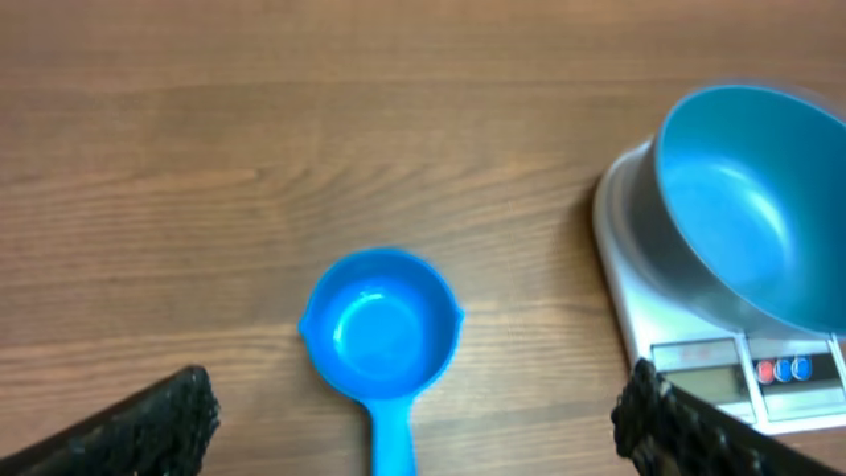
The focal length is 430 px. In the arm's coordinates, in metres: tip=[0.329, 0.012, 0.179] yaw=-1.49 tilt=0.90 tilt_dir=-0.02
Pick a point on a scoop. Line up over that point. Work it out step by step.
Scoop: at (380, 324)
Where the gripper would land: (388, 418)
Error right in the image: about -0.005 m
Error up in the image: about 0.060 m
Image right, in the arm's axes = (cos(yaw), sin(yaw)) = (cos(-1.49), sin(-1.49)) = (0.081, -0.997)
Image up, in the arm's axes = (-sin(yaw), cos(yaw)) = (0.997, 0.081)
Move = error right * image right + error up * image up = -0.005 * (0.081, -0.997) + 0.060 * (0.997, 0.081) = (0.059, 0.010) m
New position = tip + move = (0.329, 0.012) + (0.059, 0.010) = (0.388, 0.022) m
Length of the move = sqrt(0.059^2 + 0.010^2) = 0.060 m
Lined up already (within 0.02 m)? 0.060 >= 0.02, so no
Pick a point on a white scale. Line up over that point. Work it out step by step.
White scale: at (771, 381)
Where the gripper would land: (388, 418)
Error right in the image: about 0.260 m
Error up in the image: about 0.028 m
Image right, in the arm's axes = (cos(yaw), sin(yaw)) = (cos(-1.49), sin(-1.49)) = (0.081, -0.997)
Image up, in the arm's axes = (-sin(yaw), cos(yaw)) = (0.997, 0.081)
Move = error right * image right + error up * image up = 0.260 * (0.081, -0.997) + 0.028 * (0.997, 0.081) = (0.049, -0.257) m
New position = tip + move = (0.329, 0.012) + (0.049, -0.257) = (0.378, -0.245) m
Length of the move = sqrt(0.049^2 + (-0.257)^2) = 0.262 m
Lined up already (within 0.02 m)? 0.262 >= 0.02, so no
